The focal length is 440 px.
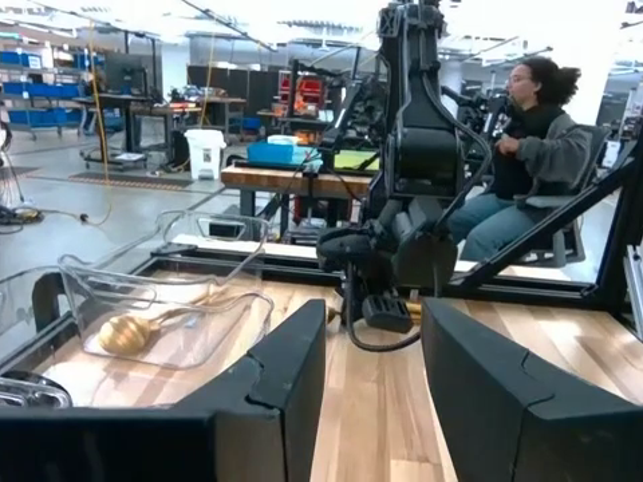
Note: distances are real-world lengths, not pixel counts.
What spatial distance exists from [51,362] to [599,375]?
0.623m

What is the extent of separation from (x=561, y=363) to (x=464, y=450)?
0.531 meters

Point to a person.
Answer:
[529, 147]

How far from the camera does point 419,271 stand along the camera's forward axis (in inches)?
16.32

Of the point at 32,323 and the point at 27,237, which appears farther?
the point at 27,237

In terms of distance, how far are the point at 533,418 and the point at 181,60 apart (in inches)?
218.48

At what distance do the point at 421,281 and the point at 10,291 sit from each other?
0.409 m

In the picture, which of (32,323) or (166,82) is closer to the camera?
(32,323)

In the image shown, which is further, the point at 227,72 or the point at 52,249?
the point at 227,72

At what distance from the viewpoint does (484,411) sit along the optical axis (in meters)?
0.071

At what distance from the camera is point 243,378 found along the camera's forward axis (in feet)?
0.216

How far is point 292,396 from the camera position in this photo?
6.4 cm

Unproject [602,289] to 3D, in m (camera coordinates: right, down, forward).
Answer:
(0.440, 0.077, 0.657)

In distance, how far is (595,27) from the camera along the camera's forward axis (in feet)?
13.964

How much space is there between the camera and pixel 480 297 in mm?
685

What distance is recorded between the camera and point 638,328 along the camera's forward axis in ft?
1.959

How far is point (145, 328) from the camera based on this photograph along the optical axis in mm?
511

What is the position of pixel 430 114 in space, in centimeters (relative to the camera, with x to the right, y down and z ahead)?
(11.8, -13.6, 46.2)
